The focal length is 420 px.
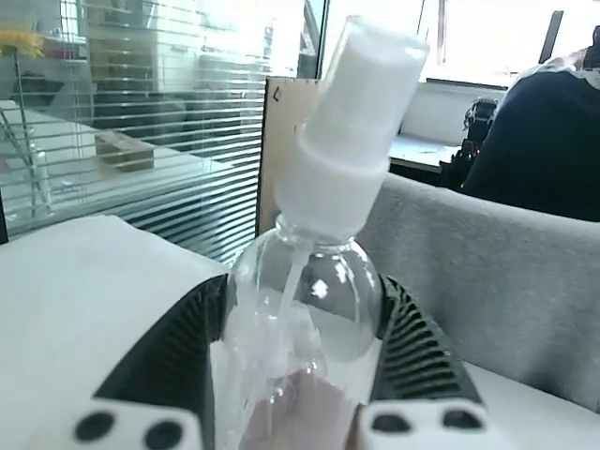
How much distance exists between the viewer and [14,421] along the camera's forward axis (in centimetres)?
37.8

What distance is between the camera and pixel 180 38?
0.907 meters

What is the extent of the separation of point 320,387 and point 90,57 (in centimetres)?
82.3

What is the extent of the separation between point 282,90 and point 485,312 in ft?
2.520

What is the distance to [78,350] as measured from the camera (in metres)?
0.477

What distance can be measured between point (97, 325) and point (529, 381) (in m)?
0.519

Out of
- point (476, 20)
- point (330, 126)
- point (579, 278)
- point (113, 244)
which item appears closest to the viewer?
point (330, 126)

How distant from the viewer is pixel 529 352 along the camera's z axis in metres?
0.483

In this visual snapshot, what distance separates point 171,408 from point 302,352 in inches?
1.81

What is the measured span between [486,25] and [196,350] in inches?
90.32

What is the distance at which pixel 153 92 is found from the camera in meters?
0.891

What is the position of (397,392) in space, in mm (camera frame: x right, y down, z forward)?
(19, 37, 93)

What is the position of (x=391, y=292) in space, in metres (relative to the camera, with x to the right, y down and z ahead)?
(0.024, 0.020, 0.124)

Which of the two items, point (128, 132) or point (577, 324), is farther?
point (128, 132)

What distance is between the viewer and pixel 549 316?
0.459 metres

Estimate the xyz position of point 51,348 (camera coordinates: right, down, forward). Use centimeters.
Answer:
(-28.9, 13.8, 47.5)

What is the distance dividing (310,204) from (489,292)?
0.436m

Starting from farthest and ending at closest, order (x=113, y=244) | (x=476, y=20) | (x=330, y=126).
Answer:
(x=476, y=20) → (x=113, y=244) → (x=330, y=126)

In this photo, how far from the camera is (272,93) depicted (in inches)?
40.73

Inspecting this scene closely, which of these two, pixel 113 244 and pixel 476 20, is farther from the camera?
pixel 476 20

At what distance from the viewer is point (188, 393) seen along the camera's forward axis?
8.7 centimetres

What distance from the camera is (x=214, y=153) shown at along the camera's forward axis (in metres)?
1.084

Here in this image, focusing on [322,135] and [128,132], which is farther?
[128,132]
